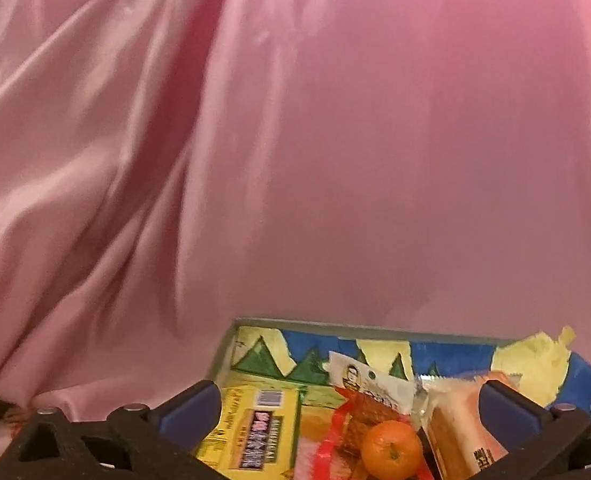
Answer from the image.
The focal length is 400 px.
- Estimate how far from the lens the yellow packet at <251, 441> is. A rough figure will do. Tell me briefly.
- The yellow packet at <251, 441> appears at a camera distance of 19 centimeters.
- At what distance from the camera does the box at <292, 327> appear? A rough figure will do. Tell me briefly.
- From the viewpoint of this photo, the box at <292, 327> is 37 centimeters away.
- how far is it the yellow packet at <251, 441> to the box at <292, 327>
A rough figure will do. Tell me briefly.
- The yellow packet at <251, 441> and the box at <292, 327> are 18 centimeters apart.
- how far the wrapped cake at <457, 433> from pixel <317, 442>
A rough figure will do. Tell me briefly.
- The wrapped cake at <457, 433> and pixel <317, 442> are 8 centimeters apart.
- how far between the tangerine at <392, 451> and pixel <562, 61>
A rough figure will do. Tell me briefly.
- As the crow flies, the tangerine at <392, 451> to pixel <562, 61> is 47 centimeters.
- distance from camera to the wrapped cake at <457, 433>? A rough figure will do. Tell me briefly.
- Looking through the camera, the wrapped cake at <457, 433> is about 19 centimeters away.
